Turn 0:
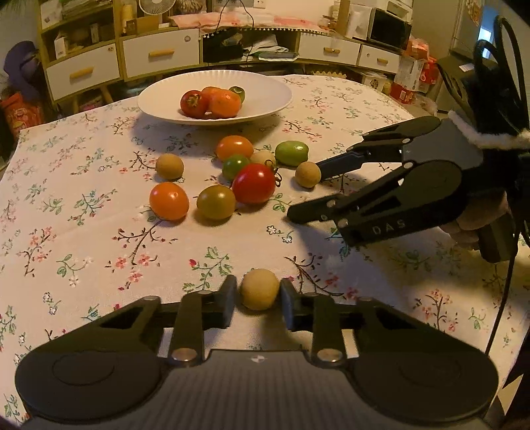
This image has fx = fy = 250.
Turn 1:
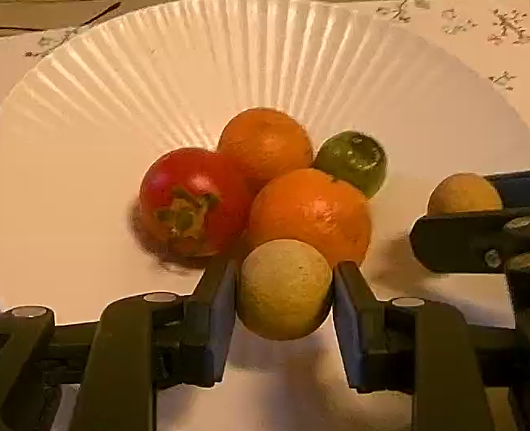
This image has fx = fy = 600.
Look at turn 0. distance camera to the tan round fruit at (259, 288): 142 mm
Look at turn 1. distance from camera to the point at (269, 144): 219 mm
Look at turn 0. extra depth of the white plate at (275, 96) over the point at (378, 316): 234 mm
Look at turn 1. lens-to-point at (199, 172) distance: 198 mm
